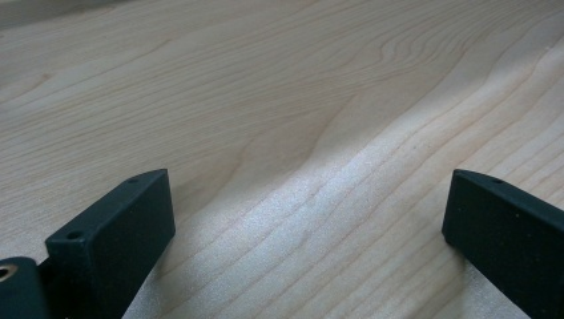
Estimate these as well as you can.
closer one (the surface at 240,197, the surface at 542,24): The surface at 240,197.
the surface at 522,157 z distance from camera: 12 centimeters.
camera distance difference the surface at 315,138 vs the surface at 542,219: 7 centimeters.
depth of the surface at 480,262: 8 centimeters.
the surface at 315,138 → the surface at 240,197 length: 4 centimeters.
